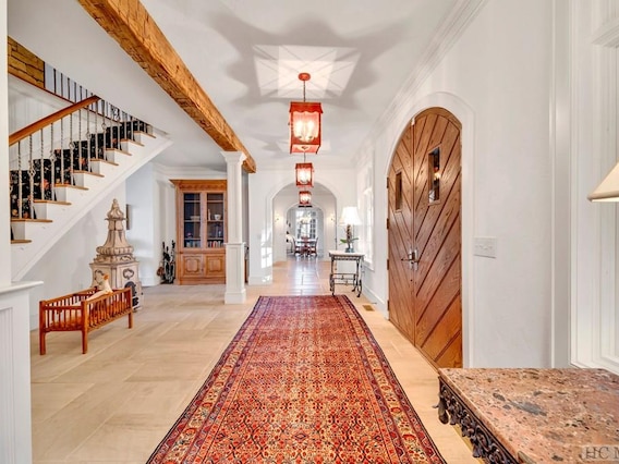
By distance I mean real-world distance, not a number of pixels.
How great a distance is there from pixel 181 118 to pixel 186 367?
3166 mm

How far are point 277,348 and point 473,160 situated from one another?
252 cm

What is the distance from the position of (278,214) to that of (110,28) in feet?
35.5

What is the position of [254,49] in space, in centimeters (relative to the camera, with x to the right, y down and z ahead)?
(-48, -160, 264)

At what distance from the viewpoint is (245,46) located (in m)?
2.59

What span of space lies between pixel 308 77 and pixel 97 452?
11.3 ft

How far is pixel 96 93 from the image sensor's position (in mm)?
3368

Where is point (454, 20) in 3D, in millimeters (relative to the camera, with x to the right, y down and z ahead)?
(1064, -1554, 2235)

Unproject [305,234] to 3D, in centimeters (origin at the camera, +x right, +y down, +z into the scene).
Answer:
(-23, 15, 1709)

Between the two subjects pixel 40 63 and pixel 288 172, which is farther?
pixel 288 172

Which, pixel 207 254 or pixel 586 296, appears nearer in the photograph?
pixel 586 296

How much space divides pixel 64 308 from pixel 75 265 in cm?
200

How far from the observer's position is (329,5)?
7.04 feet

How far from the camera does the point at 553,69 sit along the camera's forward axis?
1.41 meters

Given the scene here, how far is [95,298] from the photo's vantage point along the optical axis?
3325 mm

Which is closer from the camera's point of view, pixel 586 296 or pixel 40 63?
pixel 586 296

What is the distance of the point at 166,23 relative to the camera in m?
2.29

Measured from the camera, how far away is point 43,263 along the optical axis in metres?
4.15

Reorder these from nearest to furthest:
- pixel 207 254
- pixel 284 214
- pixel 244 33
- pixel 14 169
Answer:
pixel 244 33, pixel 14 169, pixel 207 254, pixel 284 214

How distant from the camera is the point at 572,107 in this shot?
1.30m

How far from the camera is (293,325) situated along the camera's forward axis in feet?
13.1

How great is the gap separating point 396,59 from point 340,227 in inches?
195

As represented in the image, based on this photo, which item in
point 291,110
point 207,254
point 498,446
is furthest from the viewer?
point 207,254
